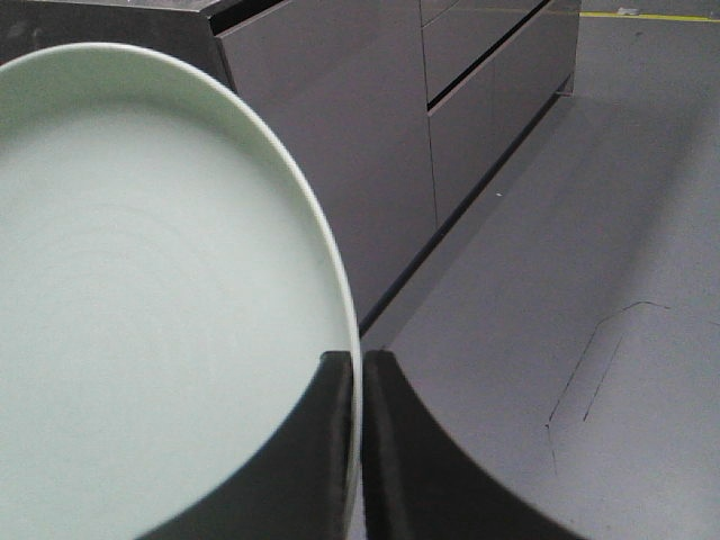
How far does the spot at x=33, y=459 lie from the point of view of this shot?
15.1 centimeters.
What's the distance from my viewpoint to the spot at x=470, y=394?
127.2 centimeters.
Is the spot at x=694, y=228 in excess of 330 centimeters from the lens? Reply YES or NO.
NO.
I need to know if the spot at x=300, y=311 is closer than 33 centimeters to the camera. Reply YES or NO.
YES.
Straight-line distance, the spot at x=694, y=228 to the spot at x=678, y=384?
57.1 centimeters.
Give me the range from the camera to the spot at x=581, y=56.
260.7 centimeters.
